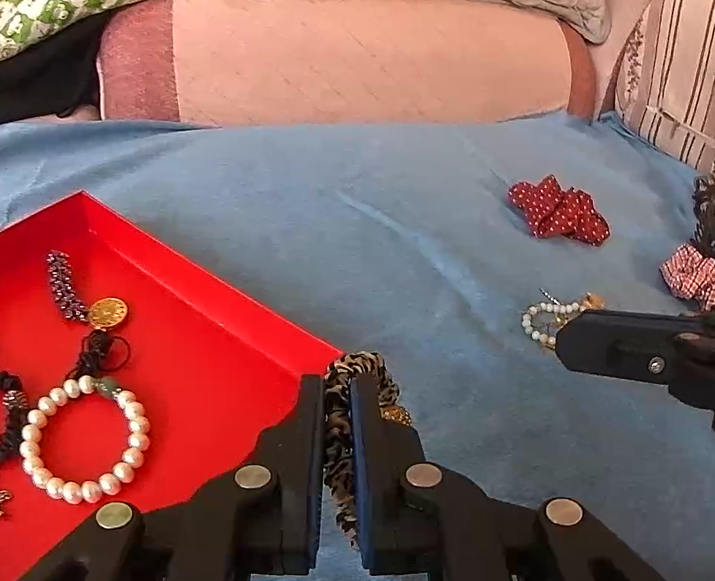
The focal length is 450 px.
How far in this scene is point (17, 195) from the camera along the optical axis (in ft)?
1.034

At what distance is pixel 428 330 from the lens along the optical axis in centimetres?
27.8

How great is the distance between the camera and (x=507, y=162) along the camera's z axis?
498 millimetres

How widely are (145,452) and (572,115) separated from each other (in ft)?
2.558

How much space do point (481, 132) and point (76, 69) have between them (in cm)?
54.8

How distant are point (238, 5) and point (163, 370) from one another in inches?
17.94

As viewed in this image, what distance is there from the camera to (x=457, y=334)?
0.912ft

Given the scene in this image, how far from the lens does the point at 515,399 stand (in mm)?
243

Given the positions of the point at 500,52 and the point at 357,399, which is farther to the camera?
the point at 500,52

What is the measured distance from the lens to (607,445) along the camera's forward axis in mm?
221

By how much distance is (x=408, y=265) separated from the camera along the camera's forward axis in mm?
324

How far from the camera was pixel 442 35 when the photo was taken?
555 millimetres

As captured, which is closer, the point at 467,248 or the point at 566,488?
the point at 566,488

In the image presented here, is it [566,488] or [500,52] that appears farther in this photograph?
[500,52]

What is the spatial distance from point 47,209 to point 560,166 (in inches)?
21.51

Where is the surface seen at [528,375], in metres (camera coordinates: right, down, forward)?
(0.105, 0.053, 0.258)

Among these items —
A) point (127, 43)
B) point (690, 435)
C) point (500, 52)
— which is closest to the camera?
point (690, 435)

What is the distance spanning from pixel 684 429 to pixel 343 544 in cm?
22.8

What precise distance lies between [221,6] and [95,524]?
21.98 inches

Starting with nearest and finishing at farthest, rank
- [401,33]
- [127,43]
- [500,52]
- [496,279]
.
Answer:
[496,279] < [127,43] < [401,33] < [500,52]

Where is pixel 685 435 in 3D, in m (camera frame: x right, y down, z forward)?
(0.214, 0.096, 0.225)

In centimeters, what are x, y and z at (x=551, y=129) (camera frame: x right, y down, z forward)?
(30.1, -24.5, 61.6)

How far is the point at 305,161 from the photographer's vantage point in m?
0.431
